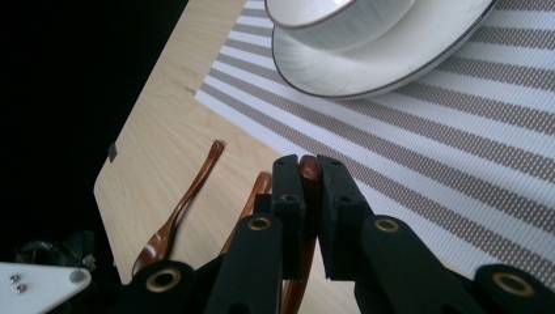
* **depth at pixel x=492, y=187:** 152 mm.
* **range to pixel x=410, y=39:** 200 mm.
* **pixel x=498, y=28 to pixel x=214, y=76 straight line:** 301 mm.
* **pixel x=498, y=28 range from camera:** 174 mm.
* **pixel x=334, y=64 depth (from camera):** 236 mm.
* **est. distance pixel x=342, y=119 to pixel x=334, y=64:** 48 mm.
